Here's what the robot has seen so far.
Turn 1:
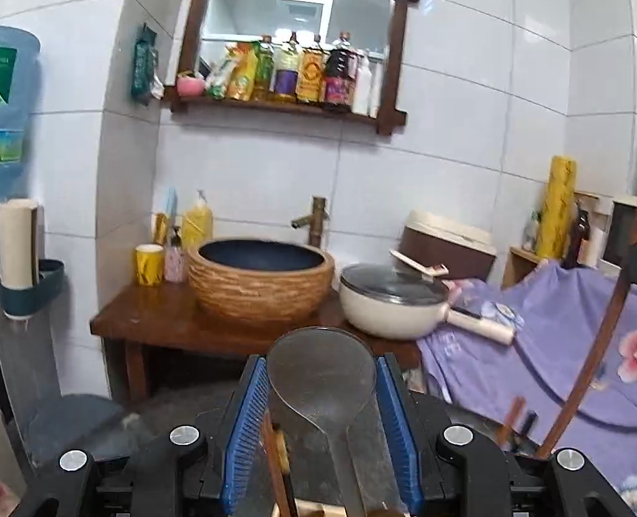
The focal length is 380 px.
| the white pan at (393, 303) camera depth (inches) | 33.0 |
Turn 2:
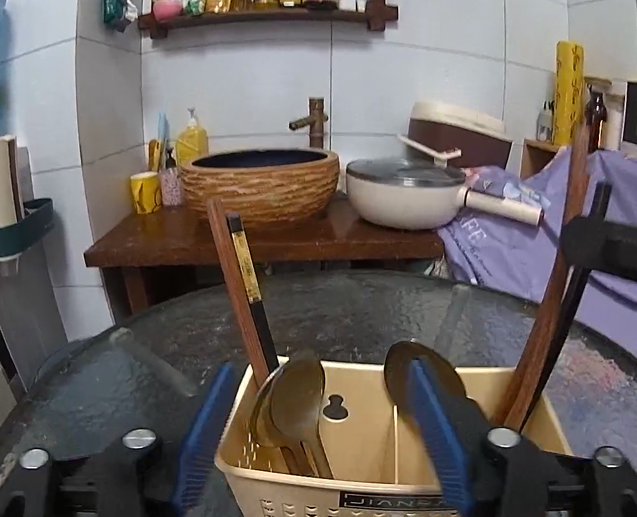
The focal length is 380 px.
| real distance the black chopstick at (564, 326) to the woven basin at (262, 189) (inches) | 26.1 |
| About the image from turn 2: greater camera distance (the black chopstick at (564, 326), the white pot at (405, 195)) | white pot |
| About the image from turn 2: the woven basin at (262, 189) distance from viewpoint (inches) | 29.5 |
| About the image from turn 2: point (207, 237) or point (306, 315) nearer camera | point (306, 315) |
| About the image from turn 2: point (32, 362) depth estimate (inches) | 27.5 |
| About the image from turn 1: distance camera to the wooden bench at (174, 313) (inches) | 35.2 |
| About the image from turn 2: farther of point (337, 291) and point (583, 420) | point (337, 291) |
